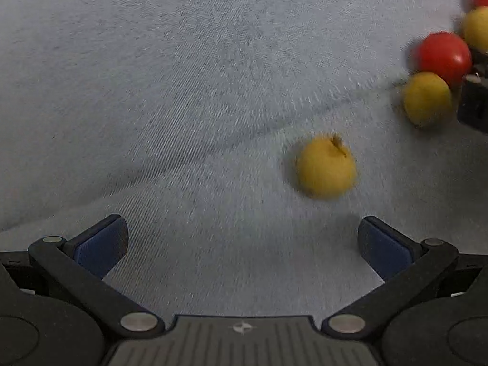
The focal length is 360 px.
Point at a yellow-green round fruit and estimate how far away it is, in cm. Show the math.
Location: (325, 162)
Endpoints: (323, 136), (329, 197)
Span in pixels = √((329 - 323)² + (197 - 136)²) = 61 px
True span ≈ 2.6 cm
Distance = focal length · true span / span in pixels = 360 · 2.6 / 61 = 15.3 cm
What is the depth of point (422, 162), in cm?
15.6
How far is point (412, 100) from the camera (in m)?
0.157
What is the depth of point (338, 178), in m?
0.142
